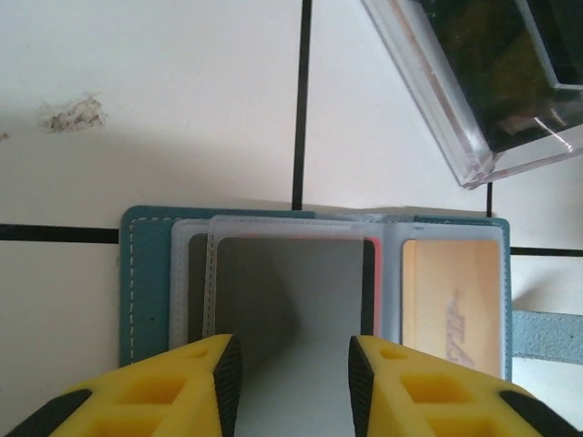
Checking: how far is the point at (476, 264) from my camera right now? ~144mm
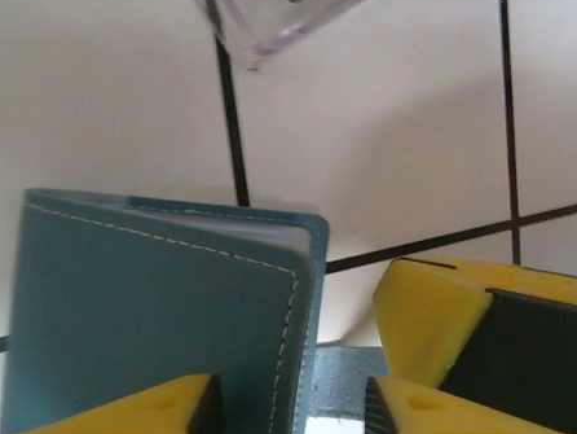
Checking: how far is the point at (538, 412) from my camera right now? ~98mm
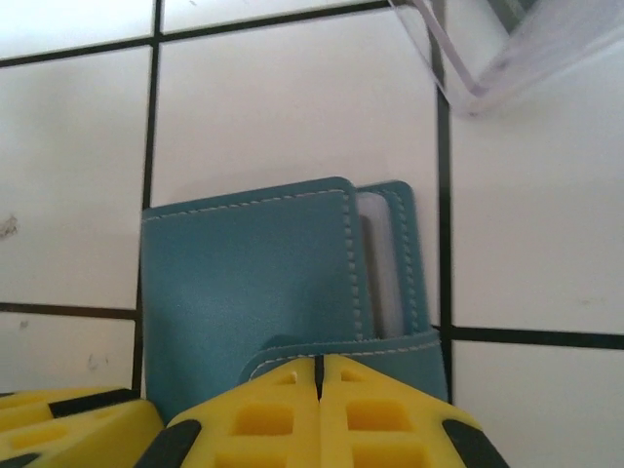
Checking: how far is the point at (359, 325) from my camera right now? ~90mm
